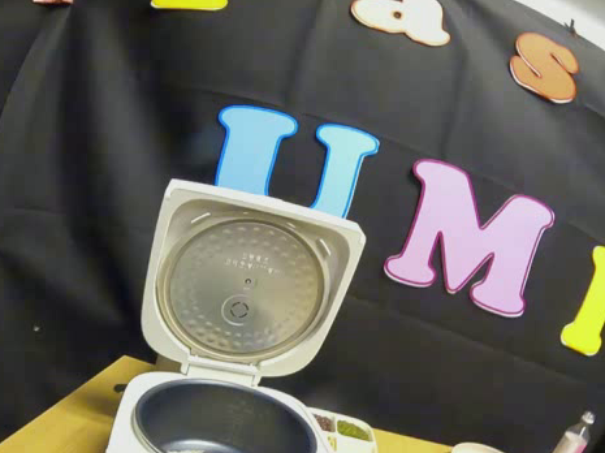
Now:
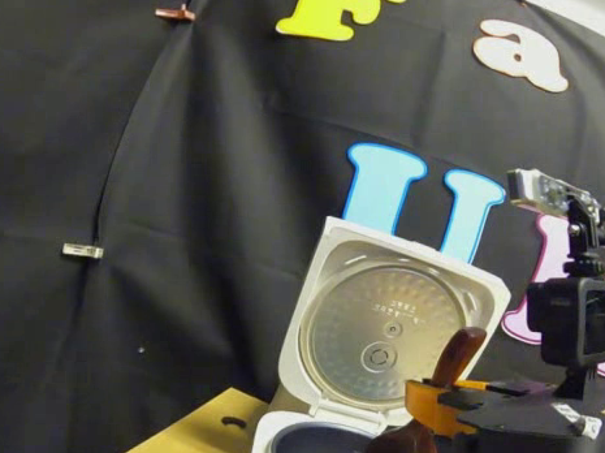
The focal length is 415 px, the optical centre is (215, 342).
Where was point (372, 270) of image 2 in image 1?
[219, 226]
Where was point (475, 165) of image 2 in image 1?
[348, 119]
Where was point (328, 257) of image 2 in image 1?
[172, 217]
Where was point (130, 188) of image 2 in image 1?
[7, 171]
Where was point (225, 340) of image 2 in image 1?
[114, 309]
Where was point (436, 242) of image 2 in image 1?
[306, 196]
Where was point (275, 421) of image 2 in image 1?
[143, 381]
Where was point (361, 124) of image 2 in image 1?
[232, 88]
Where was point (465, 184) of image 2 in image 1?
[337, 137]
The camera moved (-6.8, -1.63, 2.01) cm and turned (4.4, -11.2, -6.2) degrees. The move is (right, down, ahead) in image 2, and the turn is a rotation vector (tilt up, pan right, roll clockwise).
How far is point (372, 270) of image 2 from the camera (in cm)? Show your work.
In image 1: (219, 226)
Lens distortion: too large to triangulate
Depth ≈ 43.3 cm
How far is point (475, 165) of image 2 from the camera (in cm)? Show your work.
In image 1: (348, 119)
Lens distortion: too large to triangulate
Depth ≈ 66.0 cm
